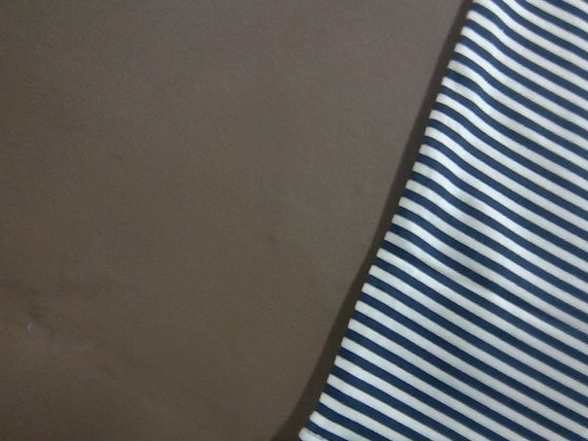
Q: How far does point (x=445, y=424) lie from the point of view of this shot?
[A] 27.8 cm [B] 14.7 cm
A: B
Q: camera to point (x=354, y=23) distance pls
[A] 9.1 cm [B] 16.2 cm
A: B
Q: distance from camera to point (x=328, y=337)?
[A] 8.3 cm [B] 15.5 cm
A: B
Q: Does point (x=200, y=160) fall at a range of less than 40 cm from the camera?
[A] No [B] Yes
A: B
Q: How far do you reckon point (x=328, y=337) is from point (x=262, y=344)?
[A] 4.6 cm [B] 2.2 cm [C] 9.6 cm
A: B
